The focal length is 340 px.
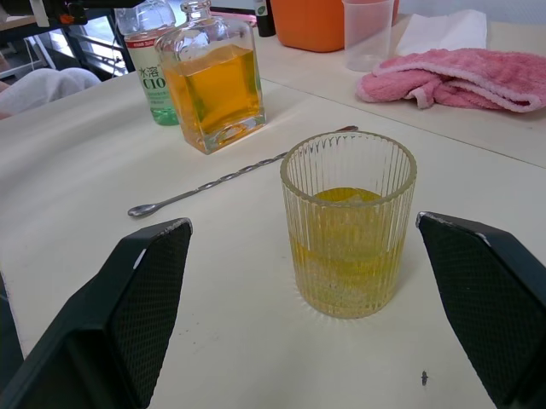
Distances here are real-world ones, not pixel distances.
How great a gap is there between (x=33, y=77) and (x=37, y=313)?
88.7 cm

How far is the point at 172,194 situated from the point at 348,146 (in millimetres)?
190

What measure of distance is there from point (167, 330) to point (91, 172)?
1.134ft

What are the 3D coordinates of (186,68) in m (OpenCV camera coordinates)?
(-0.082, -0.128, 0.319)

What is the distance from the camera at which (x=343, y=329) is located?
0.663 feet

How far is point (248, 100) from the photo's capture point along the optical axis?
0.376 m

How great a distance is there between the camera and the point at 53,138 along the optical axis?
17.75 inches

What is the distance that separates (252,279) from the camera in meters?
0.238

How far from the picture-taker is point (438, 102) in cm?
38.9

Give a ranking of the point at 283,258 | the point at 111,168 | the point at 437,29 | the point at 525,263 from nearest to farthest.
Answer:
the point at 525,263
the point at 283,258
the point at 111,168
the point at 437,29

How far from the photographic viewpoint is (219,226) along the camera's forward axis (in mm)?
281

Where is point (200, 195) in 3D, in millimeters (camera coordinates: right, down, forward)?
(-68, -7, 317)

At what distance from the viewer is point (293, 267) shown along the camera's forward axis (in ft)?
0.793

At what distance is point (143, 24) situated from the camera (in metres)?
0.367

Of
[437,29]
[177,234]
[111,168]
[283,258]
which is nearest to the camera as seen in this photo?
[177,234]

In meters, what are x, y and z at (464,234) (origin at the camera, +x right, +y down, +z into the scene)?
(0.045, 0.008, 0.078)

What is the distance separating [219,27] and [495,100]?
0.977 feet

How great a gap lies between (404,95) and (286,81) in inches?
7.28

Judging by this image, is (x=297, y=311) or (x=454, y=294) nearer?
(x=454, y=294)

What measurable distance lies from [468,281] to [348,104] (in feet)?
1.235

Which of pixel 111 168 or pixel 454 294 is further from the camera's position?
pixel 111 168

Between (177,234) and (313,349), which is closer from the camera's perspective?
(177,234)

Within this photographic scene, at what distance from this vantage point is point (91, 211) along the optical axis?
0.315 m
